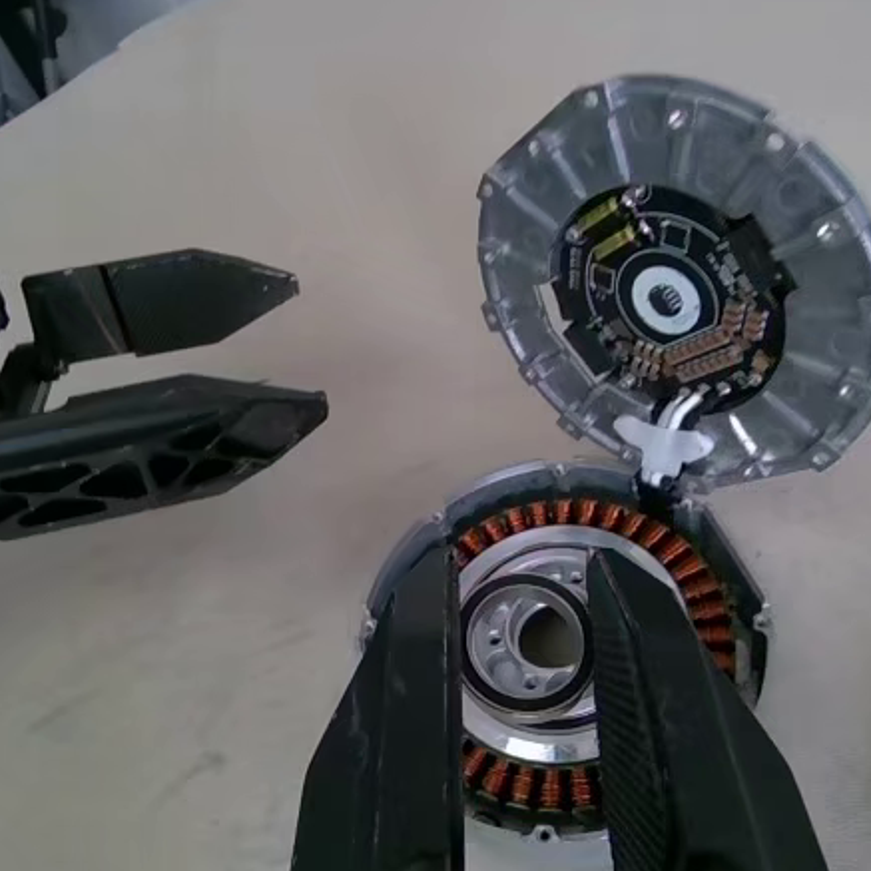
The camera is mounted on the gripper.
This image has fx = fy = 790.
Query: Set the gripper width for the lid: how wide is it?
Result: 0.090m
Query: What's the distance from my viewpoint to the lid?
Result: 0.163m
